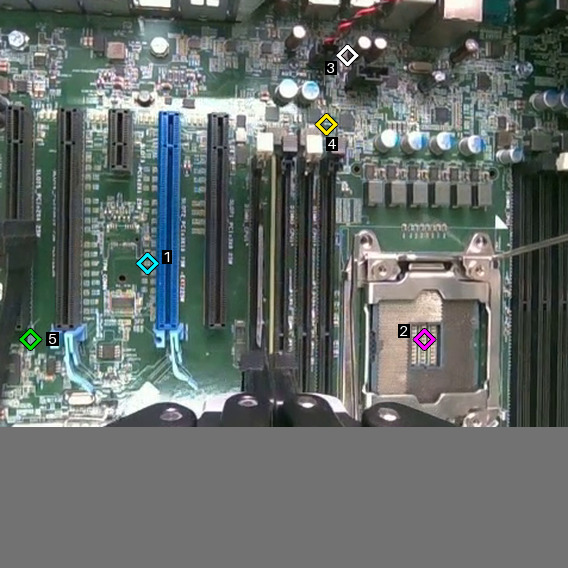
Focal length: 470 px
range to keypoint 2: 0.22 m.
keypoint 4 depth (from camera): 0.22 m.
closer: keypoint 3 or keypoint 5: Keypoint 5.
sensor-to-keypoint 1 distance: 0.20 m.
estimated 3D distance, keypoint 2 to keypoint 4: 0.11 m.
